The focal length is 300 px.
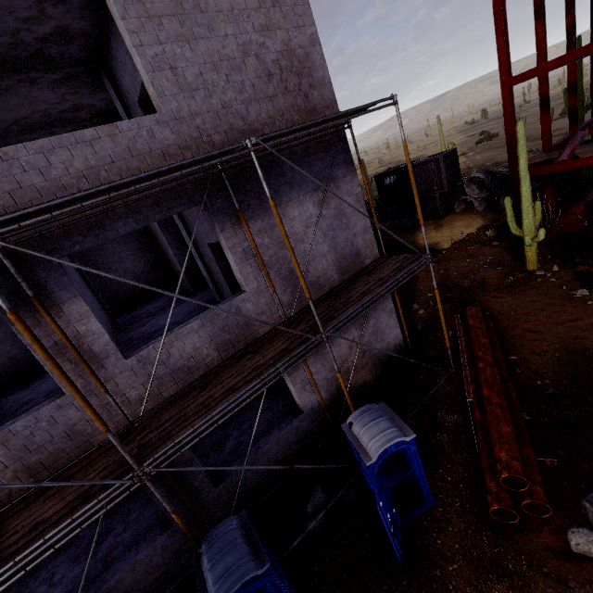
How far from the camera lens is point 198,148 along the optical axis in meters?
6.22

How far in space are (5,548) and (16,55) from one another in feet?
32.1

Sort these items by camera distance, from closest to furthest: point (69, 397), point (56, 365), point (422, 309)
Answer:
point (56, 365) → point (69, 397) → point (422, 309)

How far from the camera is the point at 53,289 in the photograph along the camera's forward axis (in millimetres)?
5184

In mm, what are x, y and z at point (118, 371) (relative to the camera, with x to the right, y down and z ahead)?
(-3532, 1477, 5871)

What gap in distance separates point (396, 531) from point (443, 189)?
2302 centimetres

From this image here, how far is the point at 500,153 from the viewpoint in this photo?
2205 inches

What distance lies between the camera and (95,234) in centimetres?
543

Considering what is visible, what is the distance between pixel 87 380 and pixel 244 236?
14.0 ft

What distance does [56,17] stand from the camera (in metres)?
6.25

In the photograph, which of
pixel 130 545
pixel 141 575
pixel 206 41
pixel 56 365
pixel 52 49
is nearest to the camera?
pixel 56 365

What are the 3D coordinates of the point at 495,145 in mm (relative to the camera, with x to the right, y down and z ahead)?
(45246, -34488, 67500)

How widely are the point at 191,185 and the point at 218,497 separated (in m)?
7.41

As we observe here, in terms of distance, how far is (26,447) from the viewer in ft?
17.2

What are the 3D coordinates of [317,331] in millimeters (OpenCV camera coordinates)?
(469, 781, 6668)

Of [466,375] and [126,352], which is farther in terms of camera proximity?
[126,352]

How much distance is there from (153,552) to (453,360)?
10.1 meters

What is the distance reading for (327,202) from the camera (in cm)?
819

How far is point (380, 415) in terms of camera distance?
6363 mm

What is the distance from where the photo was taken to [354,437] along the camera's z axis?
6.36 metres

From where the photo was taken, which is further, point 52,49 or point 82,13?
point 52,49

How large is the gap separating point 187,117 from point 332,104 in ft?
13.0

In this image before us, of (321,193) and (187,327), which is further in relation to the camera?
(321,193)
